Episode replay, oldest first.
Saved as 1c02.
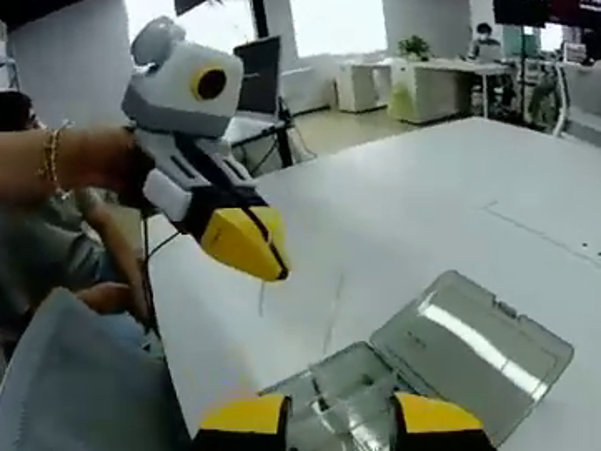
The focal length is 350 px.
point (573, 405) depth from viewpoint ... 230 mm
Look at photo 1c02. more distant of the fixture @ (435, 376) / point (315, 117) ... point (315, 117)
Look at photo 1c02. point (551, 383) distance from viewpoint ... 208 mm
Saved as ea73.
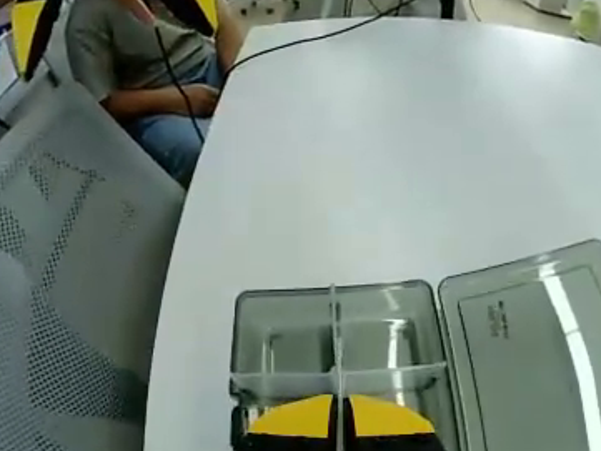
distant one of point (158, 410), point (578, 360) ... point (158, 410)
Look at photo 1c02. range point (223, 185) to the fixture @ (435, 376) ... 233 mm
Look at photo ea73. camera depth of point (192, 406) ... 205 mm
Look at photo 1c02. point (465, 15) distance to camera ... 5194 mm
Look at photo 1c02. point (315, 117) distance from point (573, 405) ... 4984 mm
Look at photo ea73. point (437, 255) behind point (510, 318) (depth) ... 88 mm
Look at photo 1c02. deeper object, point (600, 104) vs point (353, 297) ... point (600, 104)
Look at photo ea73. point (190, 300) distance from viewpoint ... 259 mm
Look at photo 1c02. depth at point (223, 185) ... 231 mm
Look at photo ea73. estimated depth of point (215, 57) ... 1008 mm
